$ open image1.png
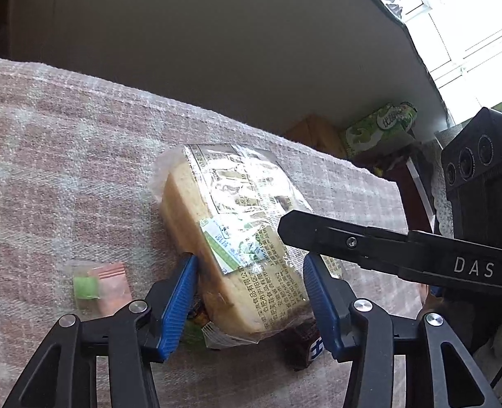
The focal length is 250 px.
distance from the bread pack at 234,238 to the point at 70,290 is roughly 0.10m
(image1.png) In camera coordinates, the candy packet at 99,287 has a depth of 0.11m.
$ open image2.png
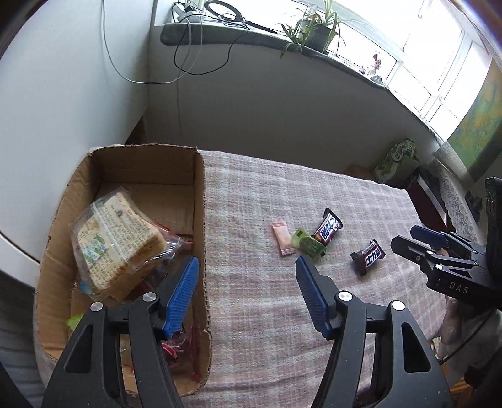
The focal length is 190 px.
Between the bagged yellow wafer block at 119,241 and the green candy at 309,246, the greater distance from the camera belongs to the green candy.
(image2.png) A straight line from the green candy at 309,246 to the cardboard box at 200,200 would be 0.15m long.
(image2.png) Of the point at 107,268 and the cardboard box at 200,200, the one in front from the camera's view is the point at 107,268.
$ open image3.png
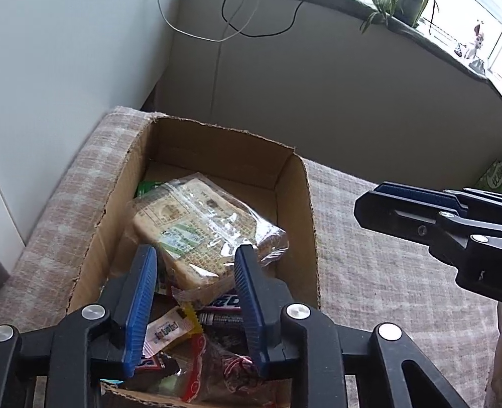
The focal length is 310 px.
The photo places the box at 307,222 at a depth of 0.28m.
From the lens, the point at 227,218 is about 0.24m away.
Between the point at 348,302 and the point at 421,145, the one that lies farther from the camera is the point at 421,145.
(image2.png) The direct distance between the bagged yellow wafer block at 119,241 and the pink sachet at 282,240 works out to 0.19m.
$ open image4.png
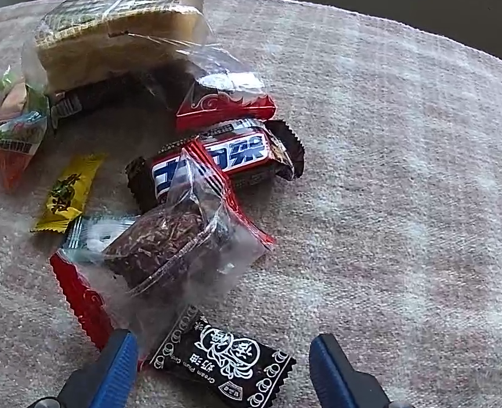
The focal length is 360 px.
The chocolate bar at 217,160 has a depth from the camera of 0.15m.
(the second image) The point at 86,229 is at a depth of 0.15m.
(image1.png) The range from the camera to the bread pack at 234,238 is 0.12m.
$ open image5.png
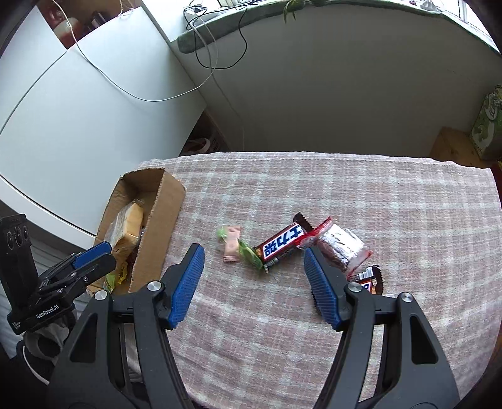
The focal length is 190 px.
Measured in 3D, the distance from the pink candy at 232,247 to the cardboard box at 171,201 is 0.13m.
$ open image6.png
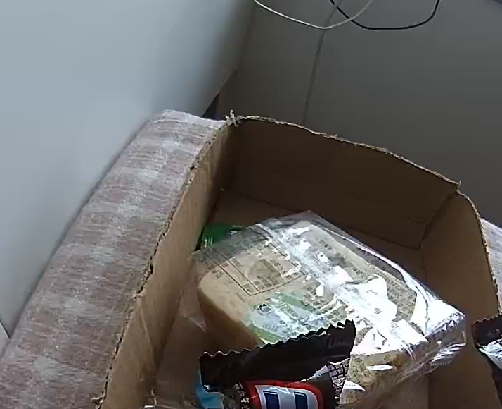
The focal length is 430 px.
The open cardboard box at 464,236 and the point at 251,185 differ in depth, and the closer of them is the open cardboard box at 464,236.
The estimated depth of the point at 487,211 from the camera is 0.77m.
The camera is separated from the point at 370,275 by 0.19m.
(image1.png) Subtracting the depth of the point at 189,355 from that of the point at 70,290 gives -0.03m.
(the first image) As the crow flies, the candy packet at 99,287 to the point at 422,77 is 0.93m.
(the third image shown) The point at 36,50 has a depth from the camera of 0.17m.
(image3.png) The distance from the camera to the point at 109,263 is 0.24m.
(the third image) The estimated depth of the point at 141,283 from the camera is 0.10m.
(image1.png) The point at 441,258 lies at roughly 0.07m from the camera.
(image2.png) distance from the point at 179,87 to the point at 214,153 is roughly 0.40m
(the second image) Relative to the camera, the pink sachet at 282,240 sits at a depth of 0.25m.
